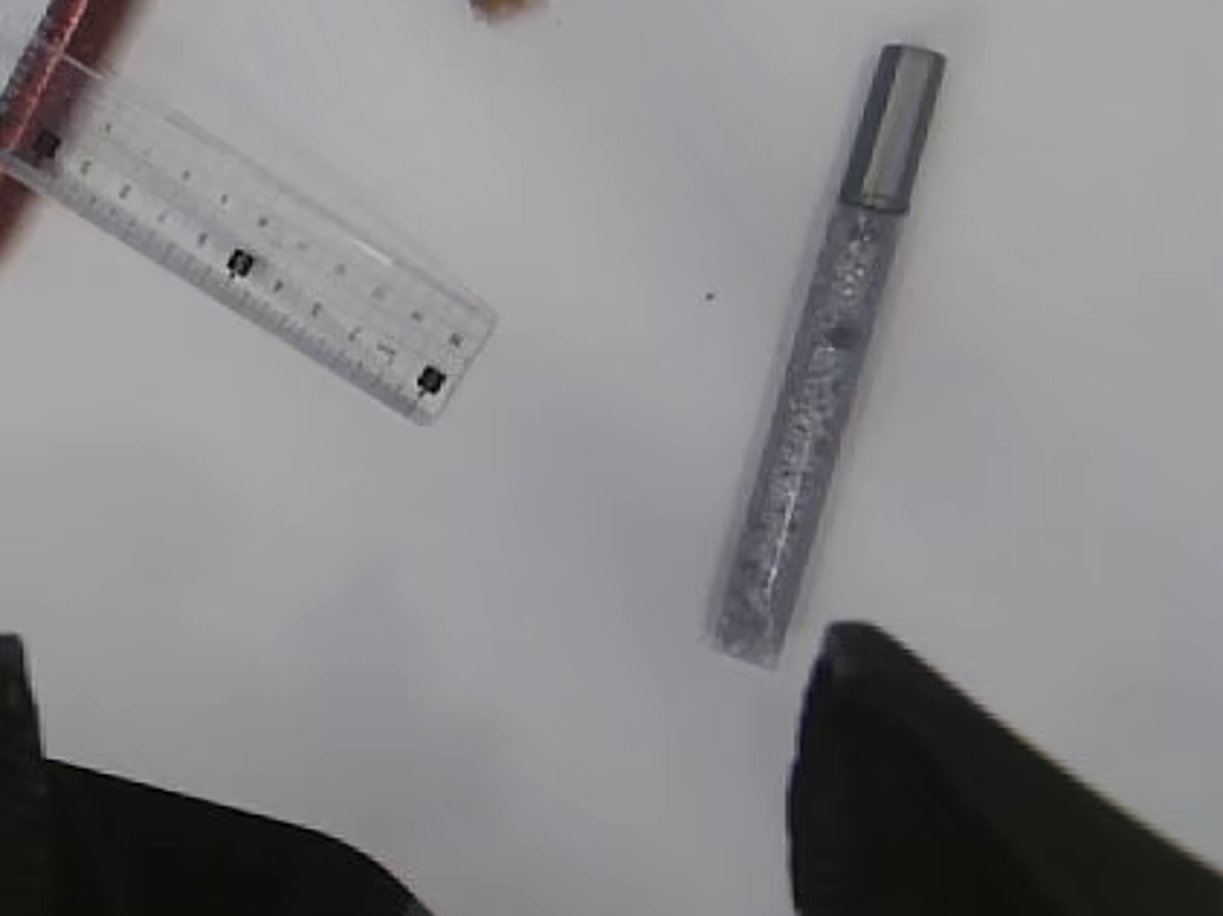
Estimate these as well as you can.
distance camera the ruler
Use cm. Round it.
~31 cm
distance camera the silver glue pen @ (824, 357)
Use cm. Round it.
~29 cm
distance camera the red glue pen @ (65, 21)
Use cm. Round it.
~31 cm
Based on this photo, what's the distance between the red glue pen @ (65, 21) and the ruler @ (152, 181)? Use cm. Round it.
~4 cm
